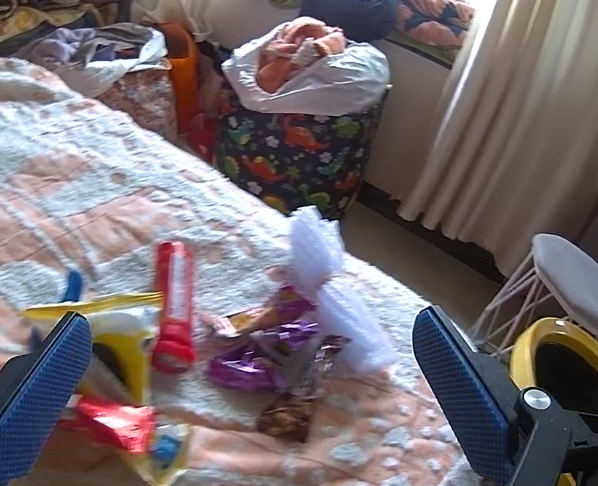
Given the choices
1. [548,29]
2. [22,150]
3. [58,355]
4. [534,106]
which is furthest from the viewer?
[534,106]

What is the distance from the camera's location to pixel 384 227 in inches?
59.49

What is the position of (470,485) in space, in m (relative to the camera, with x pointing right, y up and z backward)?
(0.145, -0.197, -0.257)

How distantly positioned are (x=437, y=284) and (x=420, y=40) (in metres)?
0.868

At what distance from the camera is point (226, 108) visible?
1.205 meters

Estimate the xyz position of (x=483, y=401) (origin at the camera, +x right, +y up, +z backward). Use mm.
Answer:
(41, -35, -75)

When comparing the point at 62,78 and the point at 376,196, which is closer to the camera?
the point at 62,78

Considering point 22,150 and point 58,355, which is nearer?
point 58,355

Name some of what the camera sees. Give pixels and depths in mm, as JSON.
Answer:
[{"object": "brown bar wrapper", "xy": [287, 418], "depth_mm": 228}, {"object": "white knitted bow", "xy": [338, 308], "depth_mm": 285}, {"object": "small red wrapper", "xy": [110, 421], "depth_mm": 152}, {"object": "yellow packet", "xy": [119, 334], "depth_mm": 183}, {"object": "dinosaur-print basket", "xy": [299, 160], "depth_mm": 1156}, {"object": "red tube", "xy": [175, 308], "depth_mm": 238}]

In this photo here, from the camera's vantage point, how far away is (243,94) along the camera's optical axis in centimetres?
105.6

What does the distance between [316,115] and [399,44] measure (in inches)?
21.06

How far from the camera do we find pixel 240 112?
1154mm

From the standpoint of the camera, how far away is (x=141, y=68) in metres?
1.144

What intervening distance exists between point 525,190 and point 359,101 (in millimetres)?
697

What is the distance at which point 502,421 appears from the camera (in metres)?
0.068

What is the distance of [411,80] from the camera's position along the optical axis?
51.11 inches

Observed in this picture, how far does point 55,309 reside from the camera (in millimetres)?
164

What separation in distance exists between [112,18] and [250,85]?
2.984 ft
